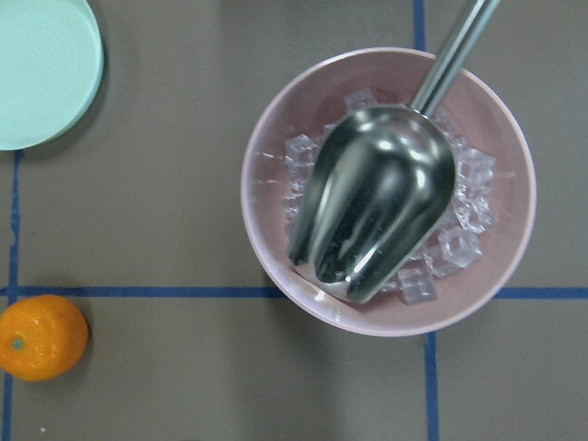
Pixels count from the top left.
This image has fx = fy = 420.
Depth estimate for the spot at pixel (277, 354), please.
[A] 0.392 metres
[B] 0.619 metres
A
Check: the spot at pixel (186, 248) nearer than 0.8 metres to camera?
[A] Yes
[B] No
A
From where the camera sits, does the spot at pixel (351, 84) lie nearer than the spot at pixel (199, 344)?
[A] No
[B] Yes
B
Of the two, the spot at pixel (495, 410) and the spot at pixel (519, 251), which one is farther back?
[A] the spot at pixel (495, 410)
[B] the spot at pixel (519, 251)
A
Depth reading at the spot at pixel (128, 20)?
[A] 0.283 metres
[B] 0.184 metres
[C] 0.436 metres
C
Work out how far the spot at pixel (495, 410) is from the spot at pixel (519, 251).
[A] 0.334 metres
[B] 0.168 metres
B
